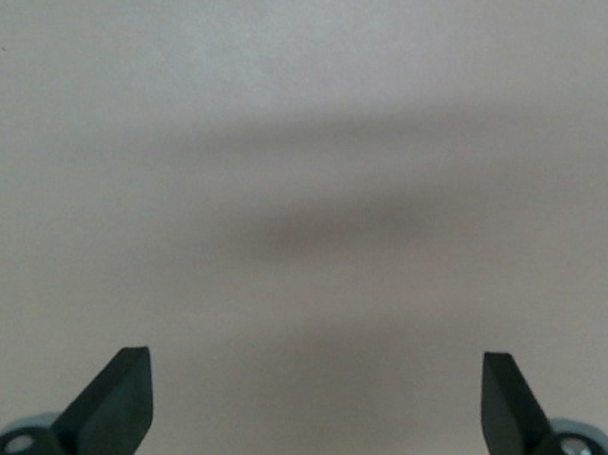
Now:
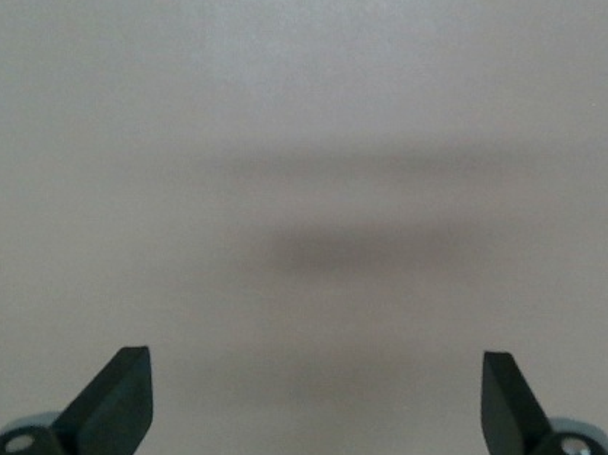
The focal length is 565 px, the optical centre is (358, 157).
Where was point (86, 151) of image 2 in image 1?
[92, 276]
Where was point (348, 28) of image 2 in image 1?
[348, 132]
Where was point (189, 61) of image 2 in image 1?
[191, 178]
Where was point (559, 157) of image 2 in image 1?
[563, 238]
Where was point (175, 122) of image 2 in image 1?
[181, 239]
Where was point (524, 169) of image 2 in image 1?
[530, 252]
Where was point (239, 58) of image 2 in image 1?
[241, 171]
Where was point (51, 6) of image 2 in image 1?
[45, 135]
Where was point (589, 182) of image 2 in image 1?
[594, 259]
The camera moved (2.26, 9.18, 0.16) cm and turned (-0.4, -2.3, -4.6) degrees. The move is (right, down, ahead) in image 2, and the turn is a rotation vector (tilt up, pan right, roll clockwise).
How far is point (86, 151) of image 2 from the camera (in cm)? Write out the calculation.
Match in image 1: (92, 276)
Lens distortion: small
Corrected for the turn = (92, 276) rotated by (0.4, 2.3, 4.6) degrees = (111, 249)
Disparity in y = 249 − 151 = 98 px
Pixels from centre = 249 − 157 = 92 px
Depth = (focal length × move down − pixels from centre × move ahead) / disparity = (565 × 9.18 − 92 × 0.16) / 98 = (5186.7 − 14.72) / 98 = 5171.98 / 98 = 52.8 cm
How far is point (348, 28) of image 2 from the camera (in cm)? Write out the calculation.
Match in image 1: (348, 132)
Lens distortion: small
Corrected for the turn = (348, 132) rotated by (0.4, 2.3, 4.6) degrees = (373, 128)
Disparity in y = 128 − 28 = 100 px
Pixels from centre = 128 − 157 = -29 px
Depth = (focal length × move down − pixels from centre × move ahead) / disparity = (565 × 9.18 − (-29) × 0.16) / 100 = (5186.7 − (-4.64)) / 100 = 5191.34 / 100 = 51.9 cm
